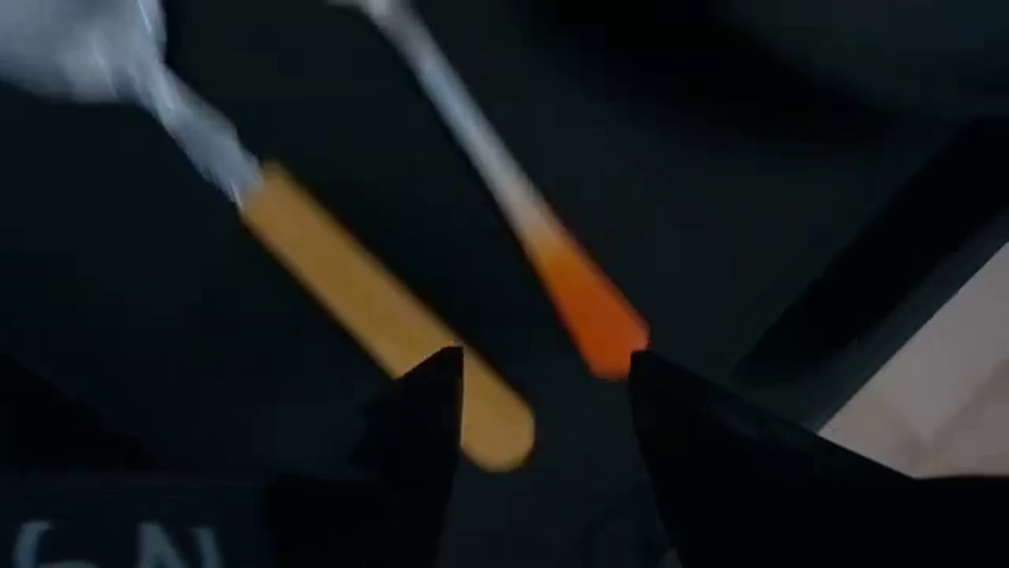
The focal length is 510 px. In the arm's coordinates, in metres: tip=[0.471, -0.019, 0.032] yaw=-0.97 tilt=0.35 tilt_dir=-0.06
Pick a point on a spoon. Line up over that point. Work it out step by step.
Spoon: at (607, 328)
Going straight down, the gripper lands at: (524, 352)
Gap right in the image ≈ 0.021 m
Gap up in the image ≈ 0.006 m
Image right, in the arm's axes = (cos(yaw), sin(yaw)) = (cos(-0.97), sin(-0.97)) = (0.565, -0.825)
Image up, in the arm's axes = (-sin(yaw), cos(yaw)) = (0.825, 0.565)
Move = gap right × image right + gap up × image up = 0.021 × (0.565, -0.825) + 0.006 × (0.825, 0.565) = (0.017, -0.014) m
Target = tip + move = (0.471, -0.019) + (0.017, -0.014) = (0.488, -0.033) m
Distance to move = √(0.017² + (-0.014)²) = 0.022 m
Lined up to begin with (within 0.02 m)? 0.022 ≥ 0.02, so no
